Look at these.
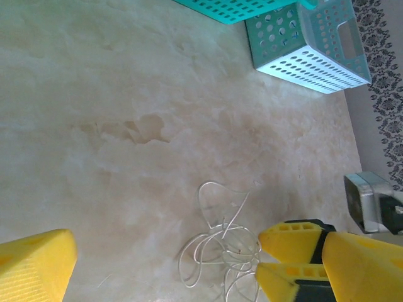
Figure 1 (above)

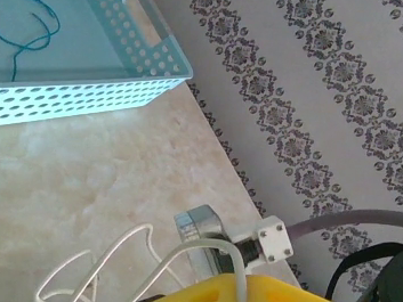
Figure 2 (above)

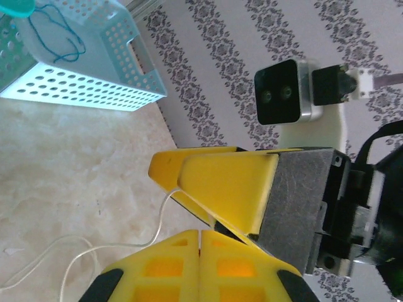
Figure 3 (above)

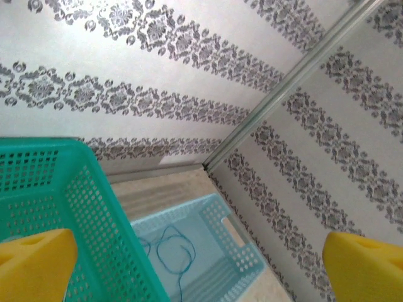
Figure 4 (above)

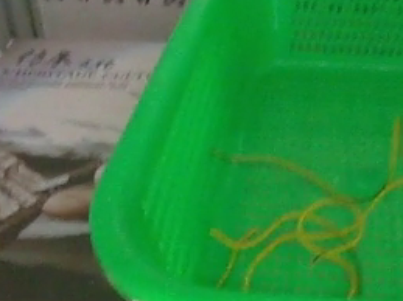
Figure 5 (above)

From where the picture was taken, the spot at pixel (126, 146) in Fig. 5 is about 302 mm away.
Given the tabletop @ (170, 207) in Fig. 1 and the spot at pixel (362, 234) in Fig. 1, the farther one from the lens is the spot at pixel (362, 234) in Fig. 1.
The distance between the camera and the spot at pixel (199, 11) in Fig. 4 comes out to 370 mm.
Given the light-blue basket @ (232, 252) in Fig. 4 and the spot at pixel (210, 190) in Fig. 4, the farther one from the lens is the spot at pixel (210, 190) in Fig. 4.
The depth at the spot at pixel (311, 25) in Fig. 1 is 550 mm.
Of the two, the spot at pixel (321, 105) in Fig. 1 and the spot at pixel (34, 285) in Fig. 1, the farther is the spot at pixel (321, 105) in Fig. 1.
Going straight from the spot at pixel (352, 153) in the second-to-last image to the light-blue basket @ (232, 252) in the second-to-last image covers 386 mm.
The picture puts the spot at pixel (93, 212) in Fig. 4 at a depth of 414 mm.
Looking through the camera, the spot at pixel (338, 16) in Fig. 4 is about 578 mm away.
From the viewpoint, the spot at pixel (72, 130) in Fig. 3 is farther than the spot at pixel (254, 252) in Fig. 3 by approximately 275 mm.
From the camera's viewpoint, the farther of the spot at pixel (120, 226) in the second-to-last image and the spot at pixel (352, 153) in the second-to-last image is the spot at pixel (352, 153) in the second-to-last image.
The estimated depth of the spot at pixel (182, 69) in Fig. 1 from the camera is 265 mm.
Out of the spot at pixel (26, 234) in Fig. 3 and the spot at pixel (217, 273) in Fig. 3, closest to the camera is the spot at pixel (217, 273) in Fig. 3.
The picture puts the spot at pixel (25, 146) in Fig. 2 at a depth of 429 mm.
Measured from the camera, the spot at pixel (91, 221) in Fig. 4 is 416 mm away.
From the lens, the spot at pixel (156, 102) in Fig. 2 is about 628 mm away.
